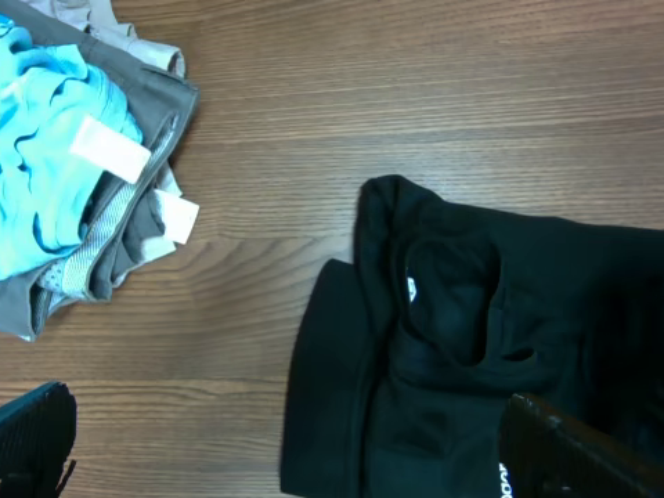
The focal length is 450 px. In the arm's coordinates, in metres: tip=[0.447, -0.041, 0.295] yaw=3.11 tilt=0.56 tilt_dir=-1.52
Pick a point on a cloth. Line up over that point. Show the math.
Cloth: at (490, 305)
Going straight down, the gripper lands at: (305, 323)
Gap right in the image ≈ 0.146 m
Gap up in the image ≈ 0.019 m
Image right, in the arm's axes = (cos(yaw), sin(yaw)) = (cos(3.11), sin(3.11)) = (-1.000, 0.032)
Image up, in the arm's axes = (-sin(yaw), cos(yaw)) = (-0.032, -1.000)
Move = gap right * image right + gap up * image up = 0.146 * (-1.000, 0.032) + 0.019 * (-0.032, -1.000) = (-0.147, -0.014) m
Target = tip + move = (0.447, -0.041) + (-0.147, -0.014) = (0.300, -0.055) m
Distance to move = sqrt((-0.147)^2 + (-0.014)^2) = 0.148 m
Lined up already (within 0.02 m)? 0.148 >= 0.02, so no
